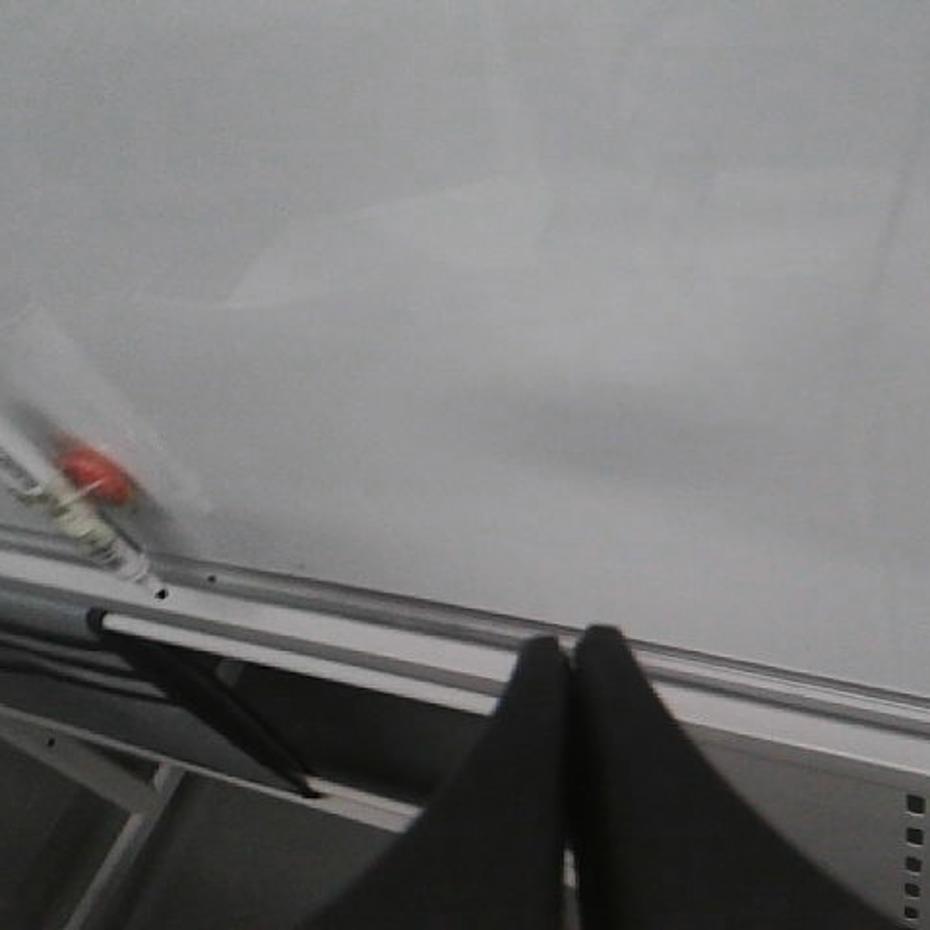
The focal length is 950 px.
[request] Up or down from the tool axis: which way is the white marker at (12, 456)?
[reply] down
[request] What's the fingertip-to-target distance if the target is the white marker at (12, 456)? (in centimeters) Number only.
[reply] 28.8
